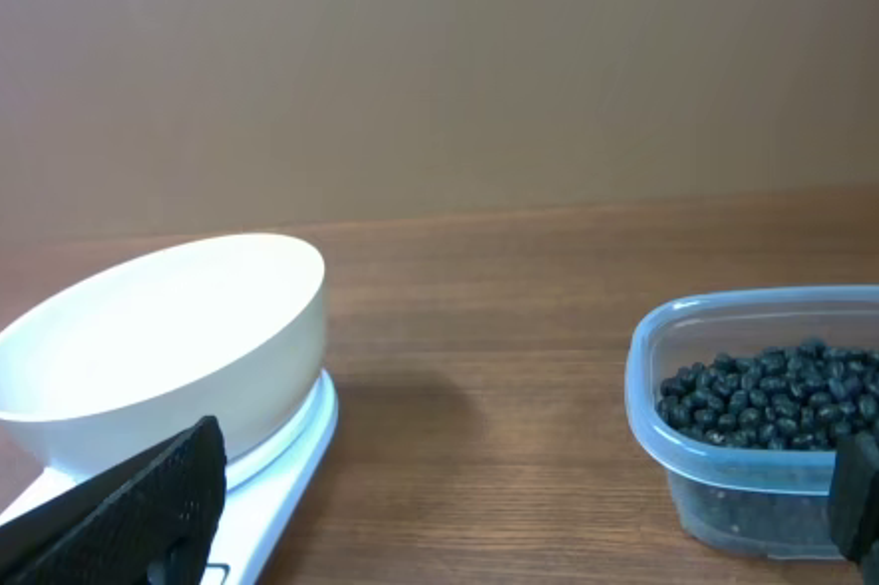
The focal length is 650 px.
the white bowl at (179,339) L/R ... Left
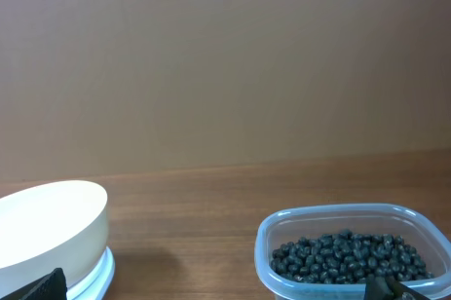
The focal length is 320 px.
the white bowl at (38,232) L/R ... Left
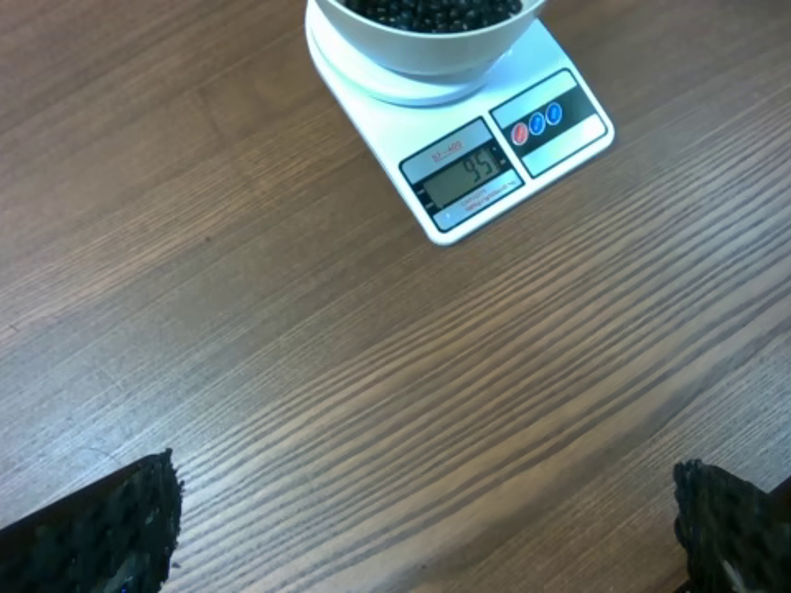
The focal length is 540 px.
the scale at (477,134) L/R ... Right
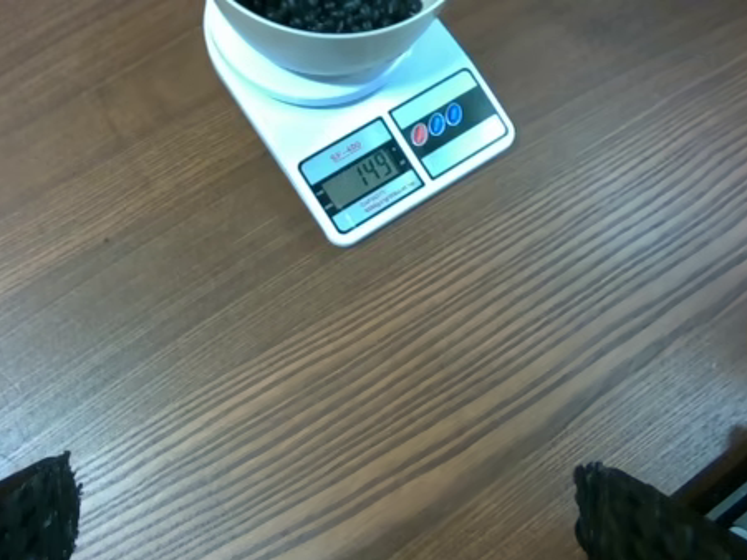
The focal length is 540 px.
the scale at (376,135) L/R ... Right
